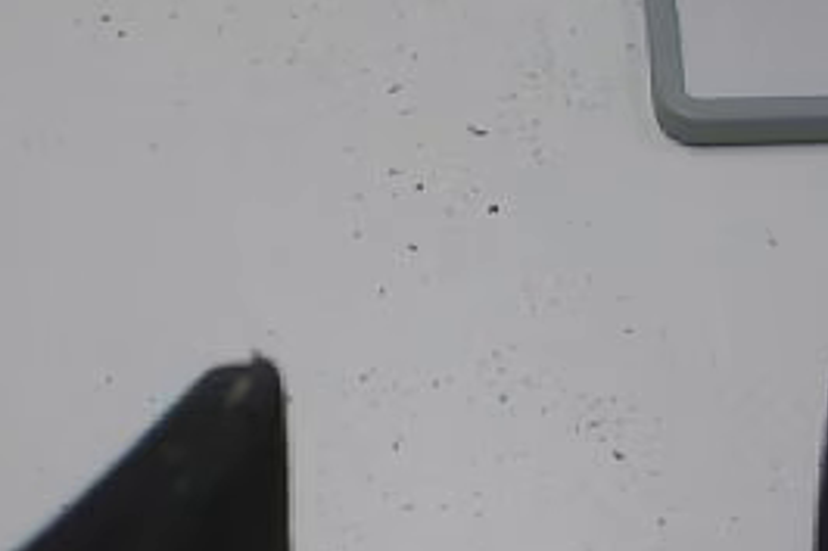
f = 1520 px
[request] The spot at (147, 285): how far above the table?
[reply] Around 0.0 cm.
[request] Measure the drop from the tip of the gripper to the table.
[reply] Around 21.4 cm.
